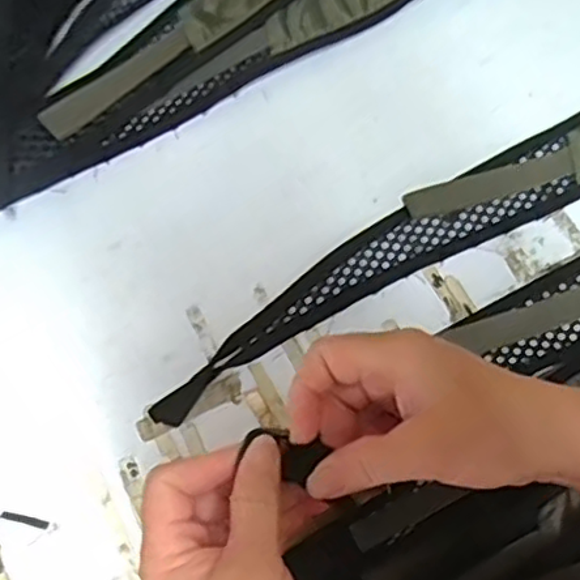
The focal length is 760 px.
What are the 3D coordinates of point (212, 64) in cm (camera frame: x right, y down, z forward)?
(-5.3, -16.0, 56.7)

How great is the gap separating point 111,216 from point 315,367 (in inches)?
9.51

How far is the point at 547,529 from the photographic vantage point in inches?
18.17

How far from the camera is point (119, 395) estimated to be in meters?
0.49

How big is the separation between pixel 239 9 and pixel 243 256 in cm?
18.9

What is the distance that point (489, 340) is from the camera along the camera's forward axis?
18.69 inches

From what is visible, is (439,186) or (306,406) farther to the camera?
(439,186)

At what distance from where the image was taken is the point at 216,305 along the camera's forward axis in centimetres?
50.8

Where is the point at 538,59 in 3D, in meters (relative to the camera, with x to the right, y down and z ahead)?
(0.184, -0.169, 0.551)

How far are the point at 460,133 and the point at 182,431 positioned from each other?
28.1 cm

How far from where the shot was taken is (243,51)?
56.7 centimetres

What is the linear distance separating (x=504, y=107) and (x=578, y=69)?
6.1 cm

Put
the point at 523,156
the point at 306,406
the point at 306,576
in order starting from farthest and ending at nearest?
the point at 523,156
the point at 306,576
the point at 306,406

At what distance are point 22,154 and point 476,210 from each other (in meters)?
0.31

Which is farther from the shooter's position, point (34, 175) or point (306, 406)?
point (34, 175)

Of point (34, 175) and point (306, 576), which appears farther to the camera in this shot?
point (34, 175)

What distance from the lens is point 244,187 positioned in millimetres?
536

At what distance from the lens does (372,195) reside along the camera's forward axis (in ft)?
1.73

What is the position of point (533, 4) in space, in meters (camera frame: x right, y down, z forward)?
(0.182, -0.212, 0.561)

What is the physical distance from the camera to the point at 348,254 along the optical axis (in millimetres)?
513

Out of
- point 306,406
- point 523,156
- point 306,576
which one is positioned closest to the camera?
point 306,406

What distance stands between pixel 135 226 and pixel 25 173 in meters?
0.08

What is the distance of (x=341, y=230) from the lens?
521 mm
